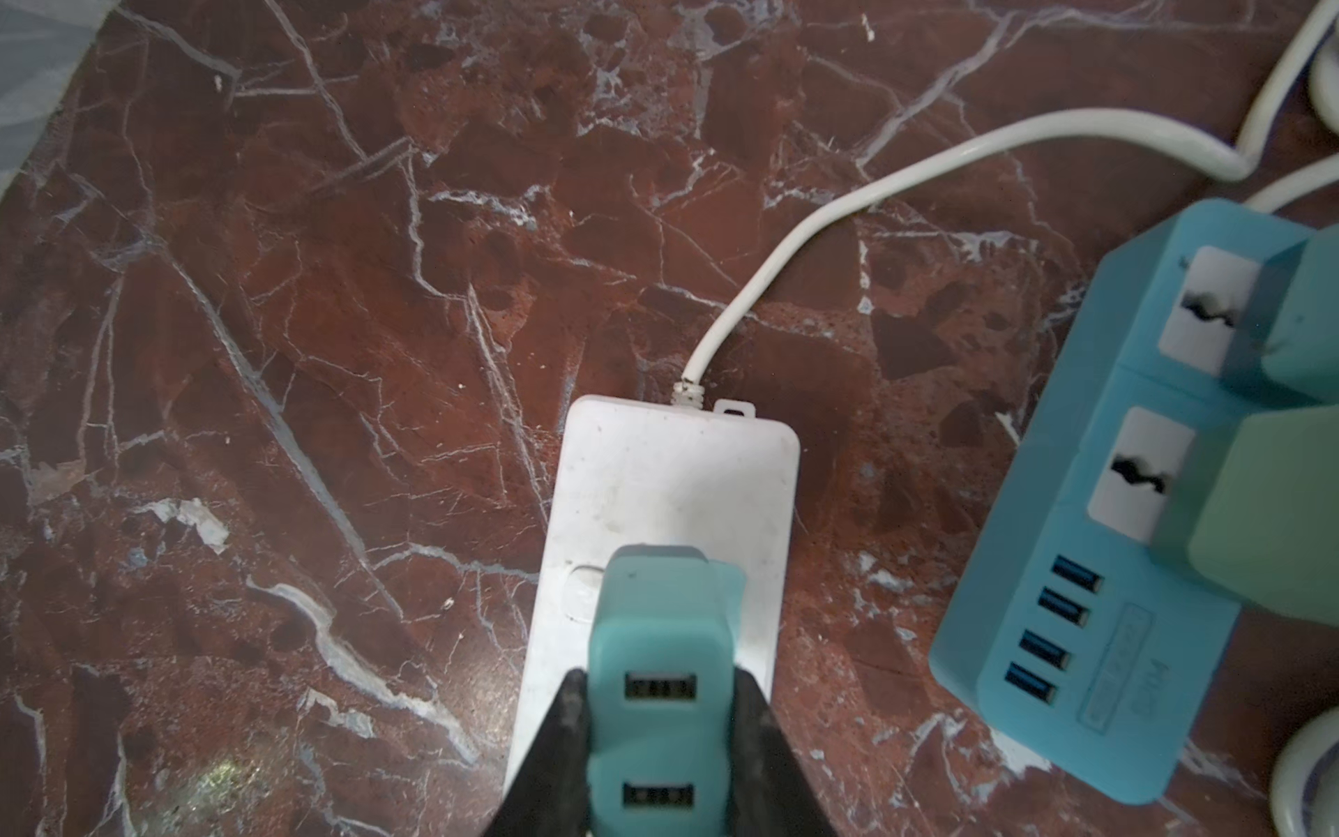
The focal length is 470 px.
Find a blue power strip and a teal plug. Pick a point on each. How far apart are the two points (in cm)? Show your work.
Blue power strip: at (1086, 579), depth ≈ 13.4 cm
Teal plug: at (660, 653), depth ≈ 8.3 cm
Gap across the image ≈ 12.3 cm
Depth gap = 13.4 − 8.3 = 5.1 cm
Straight-line distance = √(gap across the image² + depth gap²) = √(12.3² + 5.1²) = 13.3 cm
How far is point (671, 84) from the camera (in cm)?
20.8
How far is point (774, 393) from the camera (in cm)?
18.3
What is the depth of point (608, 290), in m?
0.200
